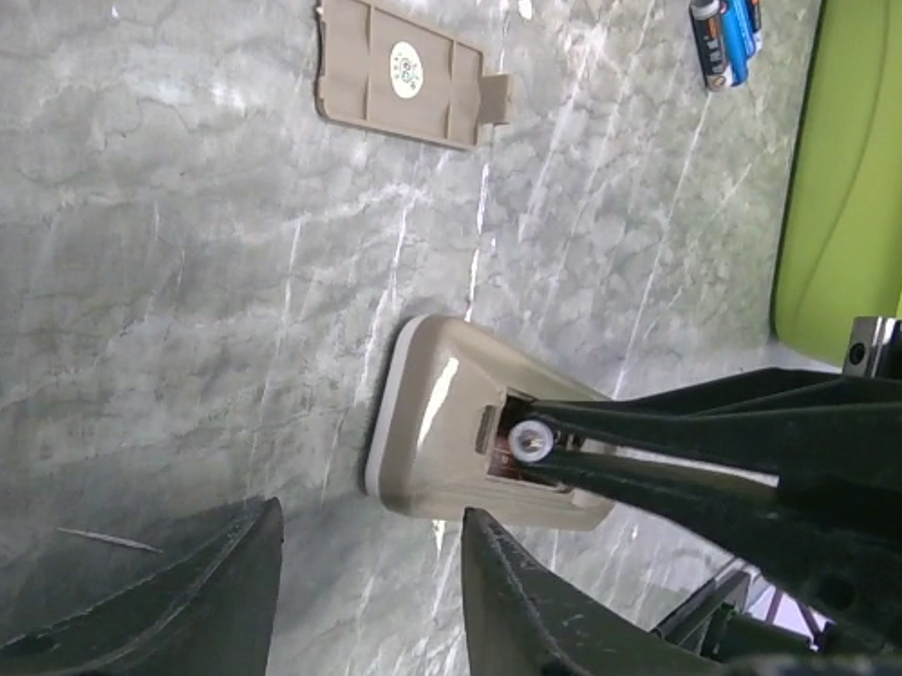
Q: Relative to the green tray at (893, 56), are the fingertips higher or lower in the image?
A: lower
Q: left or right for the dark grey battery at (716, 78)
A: right
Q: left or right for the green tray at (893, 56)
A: right
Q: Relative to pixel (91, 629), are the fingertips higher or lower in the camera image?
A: higher
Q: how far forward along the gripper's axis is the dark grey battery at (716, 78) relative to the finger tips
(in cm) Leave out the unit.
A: 22.3
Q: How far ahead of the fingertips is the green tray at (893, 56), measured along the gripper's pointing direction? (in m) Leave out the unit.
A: 0.336
